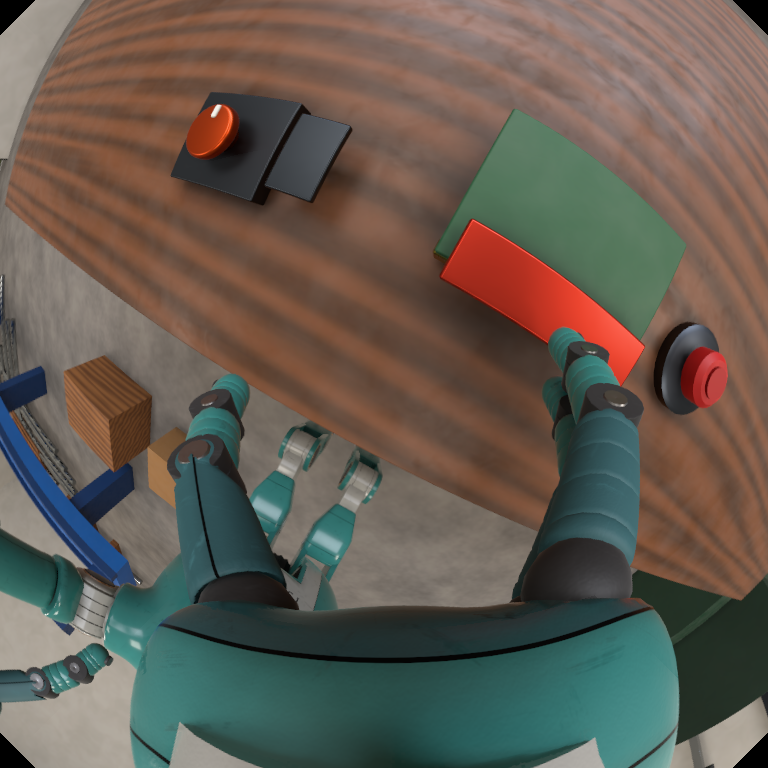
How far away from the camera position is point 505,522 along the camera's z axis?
1.37m

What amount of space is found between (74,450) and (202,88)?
3610mm

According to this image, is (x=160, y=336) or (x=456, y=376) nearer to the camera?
(x=456, y=376)

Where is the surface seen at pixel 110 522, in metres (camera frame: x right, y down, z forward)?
(-3.095, 1.567, 2.322)

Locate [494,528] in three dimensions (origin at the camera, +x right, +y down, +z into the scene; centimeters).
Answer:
(55.6, 72.7, 139.1)

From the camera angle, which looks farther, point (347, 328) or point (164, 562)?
point (164, 562)

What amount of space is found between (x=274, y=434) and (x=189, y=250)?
1.24m

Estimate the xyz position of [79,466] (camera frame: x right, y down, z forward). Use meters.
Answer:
(-3.211, 0.870, 2.092)

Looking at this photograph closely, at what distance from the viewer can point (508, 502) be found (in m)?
0.30

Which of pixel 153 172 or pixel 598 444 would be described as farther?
pixel 153 172

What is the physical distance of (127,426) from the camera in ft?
4.39

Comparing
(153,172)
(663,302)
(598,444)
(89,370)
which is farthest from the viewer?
(89,370)

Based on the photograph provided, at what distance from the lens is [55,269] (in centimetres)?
134.9

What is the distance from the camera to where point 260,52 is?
17.6 centimetres

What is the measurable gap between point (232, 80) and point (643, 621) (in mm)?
437

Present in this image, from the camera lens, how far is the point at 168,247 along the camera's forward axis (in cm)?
26.6

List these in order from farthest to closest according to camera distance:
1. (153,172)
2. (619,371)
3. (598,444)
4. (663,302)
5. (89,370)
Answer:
(89,370)
(153,172)
(663,302)
(619,371)
(598,444)

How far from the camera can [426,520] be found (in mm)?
1431

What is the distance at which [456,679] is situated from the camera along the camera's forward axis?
0.78 inches

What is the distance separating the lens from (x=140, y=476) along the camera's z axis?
1.80 metres

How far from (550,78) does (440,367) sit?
0.30 meters

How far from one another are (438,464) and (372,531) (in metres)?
1.40

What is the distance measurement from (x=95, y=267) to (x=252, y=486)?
1.49 meters
